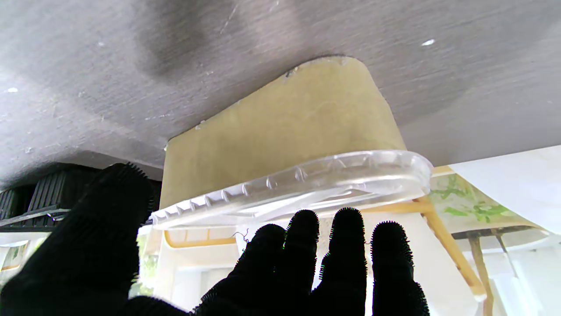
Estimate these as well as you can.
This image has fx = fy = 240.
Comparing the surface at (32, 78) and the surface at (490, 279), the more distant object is the surface at (490, 279).
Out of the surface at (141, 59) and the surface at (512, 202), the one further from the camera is the surface at (512, 202).
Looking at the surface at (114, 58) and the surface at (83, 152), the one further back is the surface at (83, 152).
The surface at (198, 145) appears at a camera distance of 135 mm.
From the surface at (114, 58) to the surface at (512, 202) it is 400 mm.
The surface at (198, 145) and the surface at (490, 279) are 336 mm apart.
